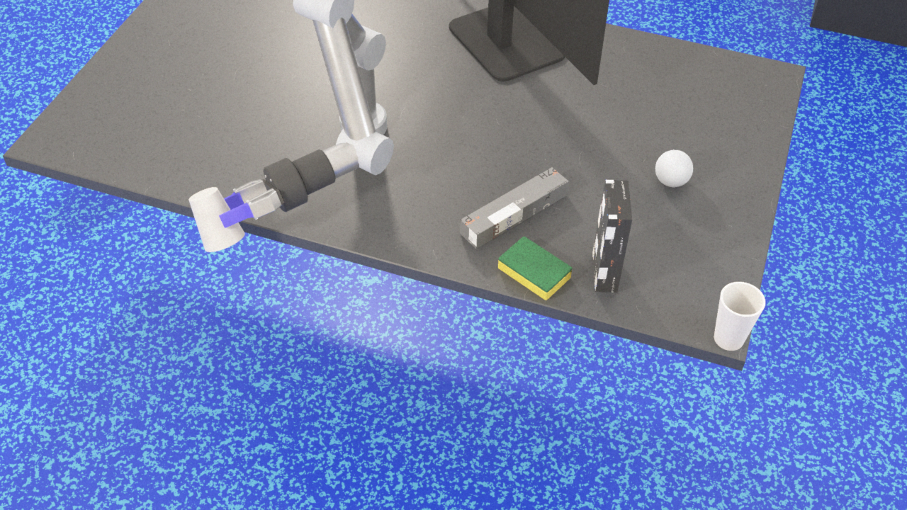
Given the monitor at pixel (526, 44) and the cup at pixel (733, 323), the farther one from the lens is the monitor.
In this image, the depth of the box at pixel (611, 235) is roughly 1.7 m.
The camera is separated from the ball at pixel (674, 168) by 1.9 m.
From the viewpoint of this photo, the spot at pixel (536, 311) is 1.8 m away.
The z-distance from the camera to the spot at pixel (507, 15) is 2.1 m.
The extra depth of the spot at pixel (786, 332) over the spot at pixel (264, 154) is 0.7 m.
The straight-line distance between the box at pixel (611, 235) and the ball at pixel (674, 168) is 0.3 m.
Between the spot at pixel (543, 23) and the spot at pixel (621, 443), the lens is nearest to the spot at pixel (543, 23).
